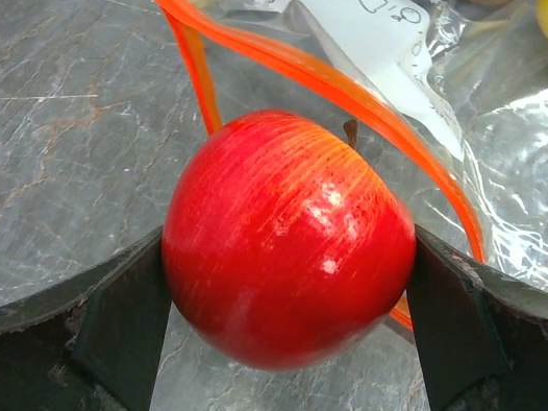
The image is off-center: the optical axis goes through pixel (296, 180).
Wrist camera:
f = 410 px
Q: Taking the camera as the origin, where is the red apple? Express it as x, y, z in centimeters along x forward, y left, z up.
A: (10.1, 0.2, -1.5)
